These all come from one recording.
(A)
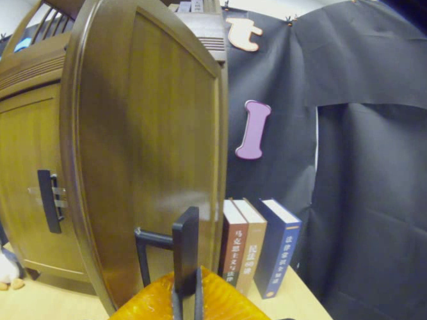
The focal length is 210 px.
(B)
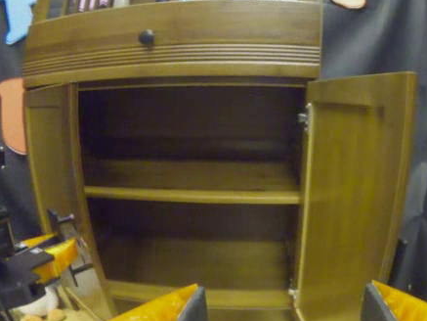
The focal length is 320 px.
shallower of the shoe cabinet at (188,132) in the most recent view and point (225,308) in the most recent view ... point (225,308) in the most recent view
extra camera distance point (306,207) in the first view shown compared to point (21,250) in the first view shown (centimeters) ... 75.7
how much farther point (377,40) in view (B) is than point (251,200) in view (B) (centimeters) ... 45.1
